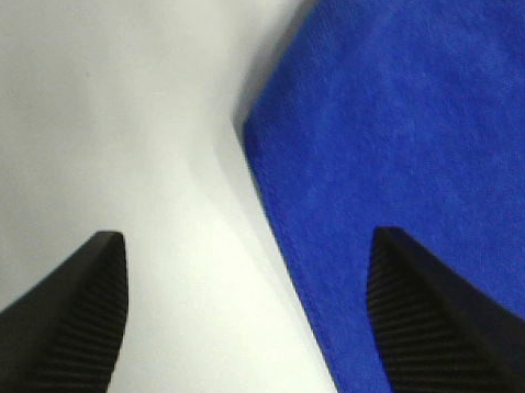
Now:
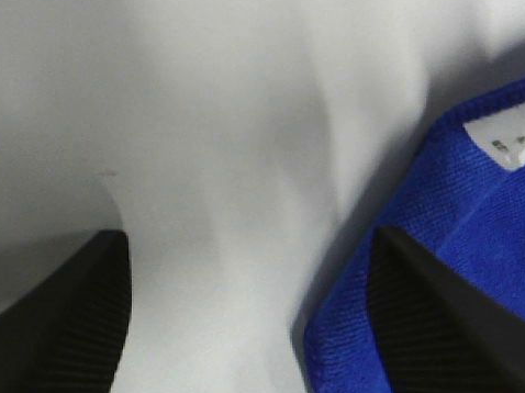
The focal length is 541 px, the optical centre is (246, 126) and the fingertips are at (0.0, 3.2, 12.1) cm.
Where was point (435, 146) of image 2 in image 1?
out of view
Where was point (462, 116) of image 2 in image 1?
out of view
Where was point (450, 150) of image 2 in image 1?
out of view
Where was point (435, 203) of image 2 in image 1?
[347, 9]
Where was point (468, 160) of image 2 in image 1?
out of view
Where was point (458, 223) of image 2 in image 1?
[369, 29]
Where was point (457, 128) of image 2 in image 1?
out of view
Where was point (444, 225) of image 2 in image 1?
[354, 25]
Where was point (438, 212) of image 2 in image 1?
[350, 16]
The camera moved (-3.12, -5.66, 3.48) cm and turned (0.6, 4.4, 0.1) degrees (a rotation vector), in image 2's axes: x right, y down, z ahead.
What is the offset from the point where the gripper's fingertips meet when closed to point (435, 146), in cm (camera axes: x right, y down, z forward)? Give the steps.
In image 1: out of view, so can't triangulate
Depth by eye ≈ 14.7 cm
Right of the camera = (x - centre x) · depth / focal length = (435 - 246) · 14.7 / 541 = 5.1 cm
Down from the camera = (y - centre y) · depth / focal length = (146 - 126) · 14.7 / 541 = 0.5 cm
Offset = (right, down, depth) - fingertips = (5.1, 0.5, 14.7) - (0.0, 3.2, 12.1) = (5.1, -2.7, 2.6) cm
Between the fingers? no
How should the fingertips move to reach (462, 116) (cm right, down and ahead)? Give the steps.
In image 1: out of view, so can't triangulate
Depth by eye ≈ 14.7 cm
Right of the camera = (x - centre x) · depth / focal length = (462 - 246) · 14.7 / 541 = 5.9 cm
Down from the camera = (y - centre y) · depth / focal length = (116 - 126) · 14.7 / 541 = -0.3 cm
Offset = (right, down, depth) - fingertips = (5.9, -0.3, 14.7) - (0.0, 3.2, 12.1) = (5.9, -3.5, 2.6) cm
Between the fingers? no
